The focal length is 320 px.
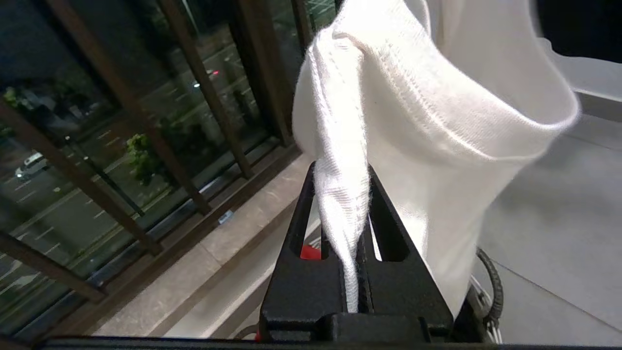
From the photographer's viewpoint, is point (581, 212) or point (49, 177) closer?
point (49, 177)

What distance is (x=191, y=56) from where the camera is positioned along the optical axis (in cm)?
57.1

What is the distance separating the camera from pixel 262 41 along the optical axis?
0.652m

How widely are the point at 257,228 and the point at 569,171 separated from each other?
1.002 m

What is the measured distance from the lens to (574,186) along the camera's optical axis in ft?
3.190

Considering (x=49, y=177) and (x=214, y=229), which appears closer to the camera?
(x=49, y=177)

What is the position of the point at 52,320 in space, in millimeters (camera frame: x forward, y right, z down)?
(610, -506, 277)

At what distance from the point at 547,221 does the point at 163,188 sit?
1.038 metres

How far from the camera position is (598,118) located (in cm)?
111.9

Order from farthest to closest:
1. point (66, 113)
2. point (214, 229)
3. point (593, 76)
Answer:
point (593, 76) > point (214, 229) > point (66, 113)

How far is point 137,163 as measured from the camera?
609 millimetres

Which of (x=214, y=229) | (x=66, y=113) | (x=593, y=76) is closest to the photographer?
(x=66, y=113)

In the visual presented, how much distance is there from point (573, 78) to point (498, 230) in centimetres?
67.2

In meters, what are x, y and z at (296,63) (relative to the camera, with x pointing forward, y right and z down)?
(0.763, -0.036, -0.279)

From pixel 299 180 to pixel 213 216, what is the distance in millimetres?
222

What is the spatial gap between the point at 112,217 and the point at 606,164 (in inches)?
54.65

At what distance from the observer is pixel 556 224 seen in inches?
35.57

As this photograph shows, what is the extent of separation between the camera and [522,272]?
835 mm

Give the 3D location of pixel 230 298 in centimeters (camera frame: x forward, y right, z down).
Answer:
(77.2, -19.9, 29.4)

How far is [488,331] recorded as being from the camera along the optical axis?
47.8 centimetres

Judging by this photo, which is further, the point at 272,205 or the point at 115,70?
the point at 272,205

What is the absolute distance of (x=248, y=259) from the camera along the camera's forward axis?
75.6cm

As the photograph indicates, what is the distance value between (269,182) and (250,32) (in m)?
0.350
